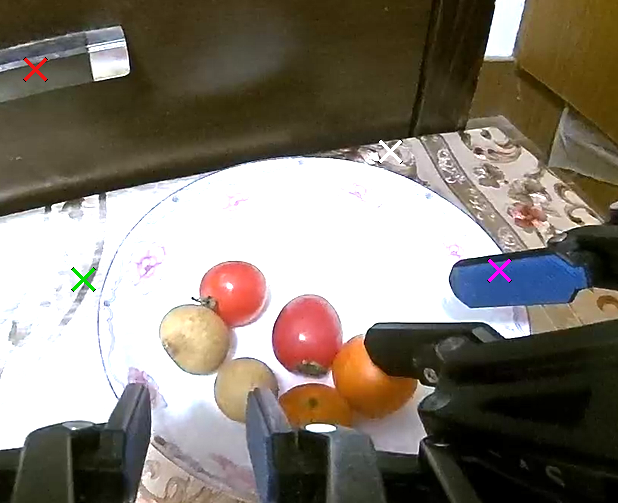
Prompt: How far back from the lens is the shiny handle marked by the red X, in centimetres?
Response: 22.2 centimeters

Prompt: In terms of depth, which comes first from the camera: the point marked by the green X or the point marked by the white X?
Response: the point marked by the green X

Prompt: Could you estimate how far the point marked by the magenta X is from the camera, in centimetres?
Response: 18.7 centimeters

